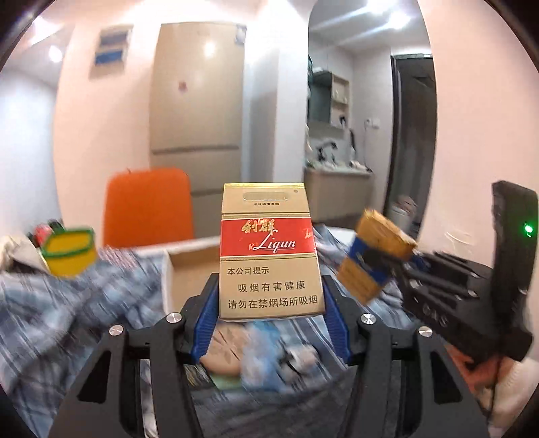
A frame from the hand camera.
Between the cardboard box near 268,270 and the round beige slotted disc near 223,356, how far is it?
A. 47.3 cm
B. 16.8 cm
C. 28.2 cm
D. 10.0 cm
B
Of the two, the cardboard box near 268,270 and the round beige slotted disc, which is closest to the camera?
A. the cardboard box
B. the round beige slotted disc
A
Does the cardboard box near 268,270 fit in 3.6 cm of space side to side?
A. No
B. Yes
A
